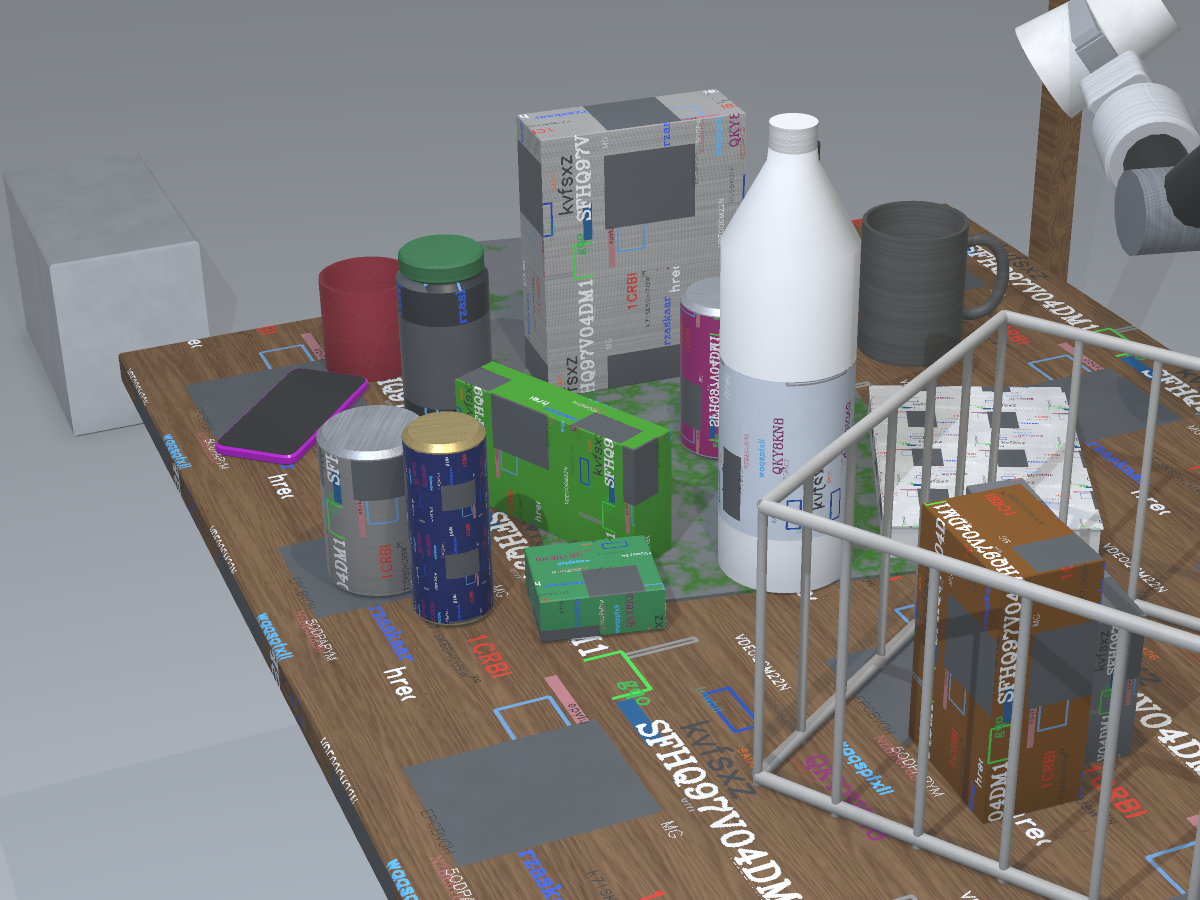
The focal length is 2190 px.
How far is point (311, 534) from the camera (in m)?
1.527
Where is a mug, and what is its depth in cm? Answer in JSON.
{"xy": [361, 317], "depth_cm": 171.2}
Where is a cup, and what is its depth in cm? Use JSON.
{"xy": [1117, 24], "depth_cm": 171.6}
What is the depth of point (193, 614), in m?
2.935
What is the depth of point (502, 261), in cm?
194.2
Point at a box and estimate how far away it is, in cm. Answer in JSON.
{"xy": [570, 459], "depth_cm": 147.3}
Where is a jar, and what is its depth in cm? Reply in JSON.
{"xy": [441, 318], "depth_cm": 160.8}
